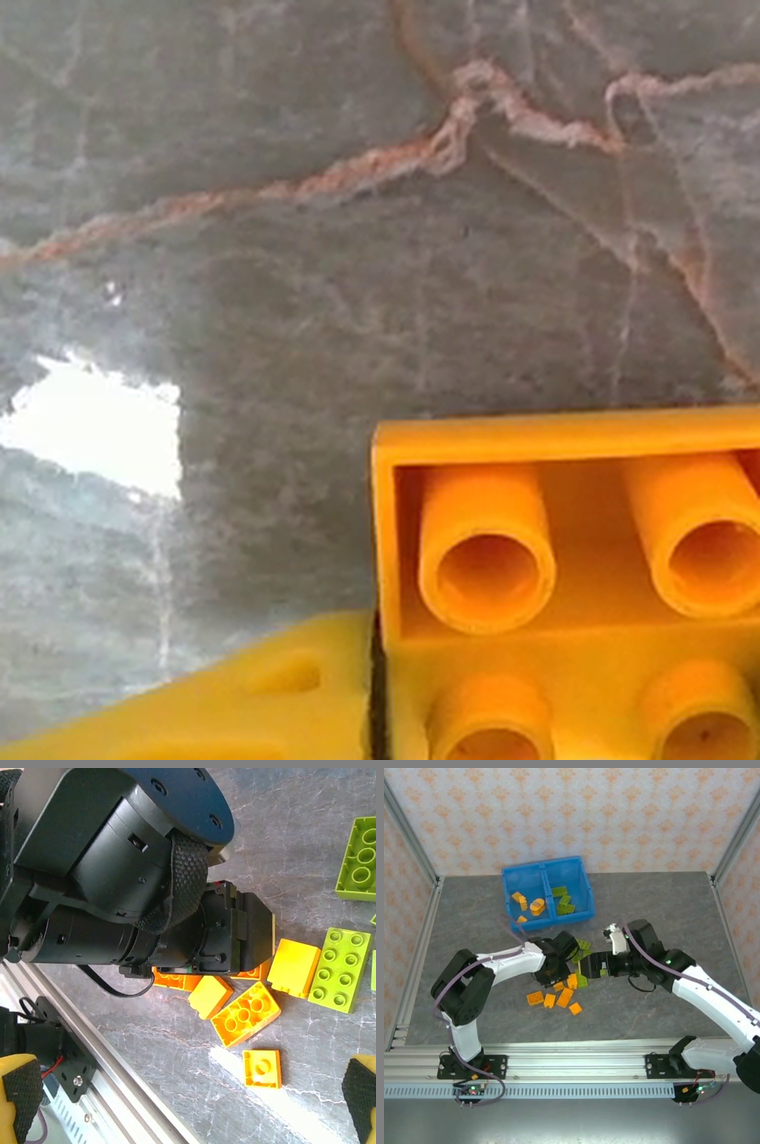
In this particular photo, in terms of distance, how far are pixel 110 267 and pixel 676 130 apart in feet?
0.15

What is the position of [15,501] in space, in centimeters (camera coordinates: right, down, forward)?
(-3.0, 1.0, 10.4)

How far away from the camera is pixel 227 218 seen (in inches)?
3.64

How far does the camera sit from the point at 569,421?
8.5 centimetres

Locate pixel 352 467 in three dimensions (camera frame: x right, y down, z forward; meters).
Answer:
(-0.002, 0.007, 0.101)

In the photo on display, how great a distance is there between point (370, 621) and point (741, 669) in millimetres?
29

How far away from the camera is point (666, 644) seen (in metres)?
0.08

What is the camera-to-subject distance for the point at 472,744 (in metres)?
0.09

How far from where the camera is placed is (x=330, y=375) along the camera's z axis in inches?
3.85

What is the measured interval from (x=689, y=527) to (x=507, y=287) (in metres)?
0.03

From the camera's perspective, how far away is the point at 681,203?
9.0cm

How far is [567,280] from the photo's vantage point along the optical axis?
0.09 meters

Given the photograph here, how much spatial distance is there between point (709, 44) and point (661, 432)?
3.1 cm

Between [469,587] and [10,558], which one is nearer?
[469,587]

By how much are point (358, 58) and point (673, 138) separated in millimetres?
26

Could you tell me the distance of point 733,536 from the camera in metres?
0.08

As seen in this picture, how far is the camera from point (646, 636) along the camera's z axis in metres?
0.08

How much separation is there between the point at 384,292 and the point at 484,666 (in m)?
0.03

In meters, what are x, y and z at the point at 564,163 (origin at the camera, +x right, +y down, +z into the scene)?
(0.015, -0.017, 0.089)

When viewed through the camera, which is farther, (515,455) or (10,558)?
(10,558)
